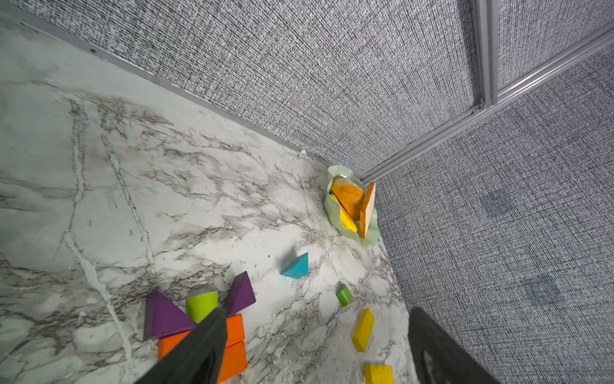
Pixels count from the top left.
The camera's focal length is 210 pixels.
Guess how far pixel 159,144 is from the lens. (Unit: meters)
I'd estimate 0.300m.

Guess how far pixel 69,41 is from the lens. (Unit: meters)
I'd estimate 0.273m.

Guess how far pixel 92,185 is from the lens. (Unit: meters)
I'd estimate 0.227m.

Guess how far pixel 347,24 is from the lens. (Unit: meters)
I'd estimate 0.386m.

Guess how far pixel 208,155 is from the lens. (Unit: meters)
I'd estimate 0.352m.

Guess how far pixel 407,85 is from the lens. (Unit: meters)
I'd estimate 0.540m.

